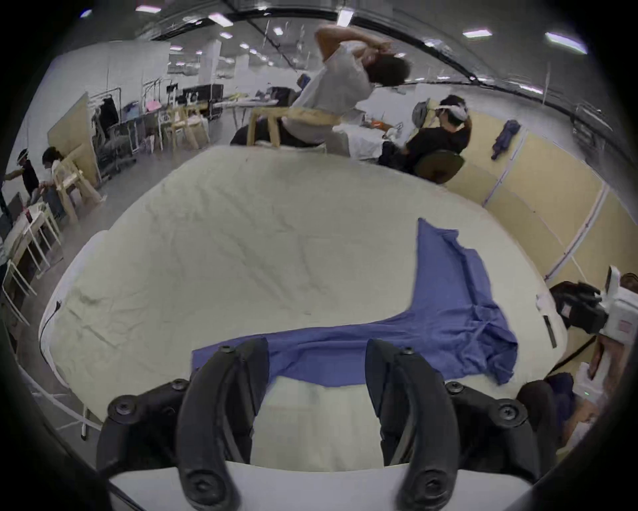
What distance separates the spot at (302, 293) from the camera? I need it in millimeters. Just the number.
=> 317
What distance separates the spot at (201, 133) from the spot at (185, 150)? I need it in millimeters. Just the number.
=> 448
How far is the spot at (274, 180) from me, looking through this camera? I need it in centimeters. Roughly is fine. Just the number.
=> 58
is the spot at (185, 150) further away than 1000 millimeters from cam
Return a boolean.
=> true
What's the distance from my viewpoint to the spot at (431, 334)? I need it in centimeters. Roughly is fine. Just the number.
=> 30
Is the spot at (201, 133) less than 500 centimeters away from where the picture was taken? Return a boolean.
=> true
